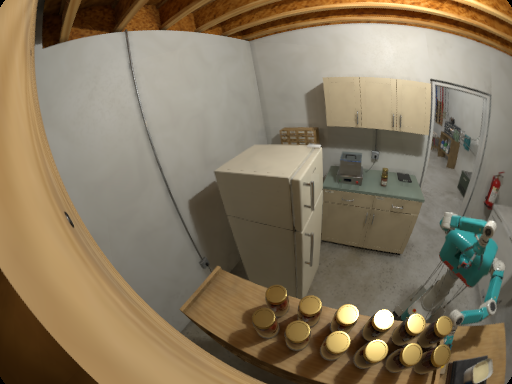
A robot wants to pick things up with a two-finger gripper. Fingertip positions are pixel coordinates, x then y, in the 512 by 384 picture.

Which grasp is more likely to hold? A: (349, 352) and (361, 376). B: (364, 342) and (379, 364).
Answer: B

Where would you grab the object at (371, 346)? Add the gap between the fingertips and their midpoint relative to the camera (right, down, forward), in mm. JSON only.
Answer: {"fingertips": [[365, 342], [378, 364]], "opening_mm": 90, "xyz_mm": [328, 454, 325]}

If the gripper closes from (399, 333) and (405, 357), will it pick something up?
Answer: No

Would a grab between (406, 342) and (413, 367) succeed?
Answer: Yes

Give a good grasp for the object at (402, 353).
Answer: [[402, 344], [410, 369]]

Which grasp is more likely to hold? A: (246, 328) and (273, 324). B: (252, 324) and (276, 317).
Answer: B

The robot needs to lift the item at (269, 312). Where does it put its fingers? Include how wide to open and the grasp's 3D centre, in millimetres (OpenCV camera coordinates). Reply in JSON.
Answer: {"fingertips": [[251, 325], [278, 316]], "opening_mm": 90, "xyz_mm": [28, 410, 506]}

